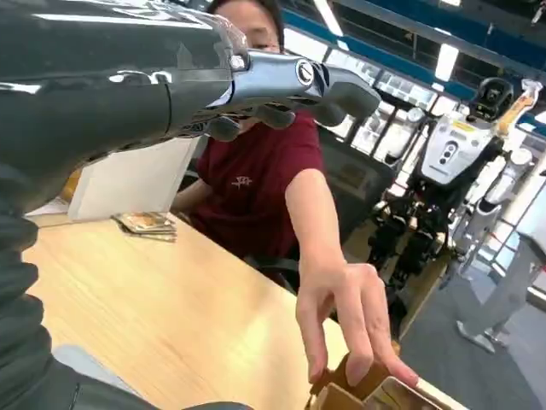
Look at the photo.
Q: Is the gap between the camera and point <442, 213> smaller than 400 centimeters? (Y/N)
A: Y
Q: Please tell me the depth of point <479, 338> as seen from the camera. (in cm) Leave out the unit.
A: 291.6
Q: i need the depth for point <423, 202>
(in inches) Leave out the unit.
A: 75.5
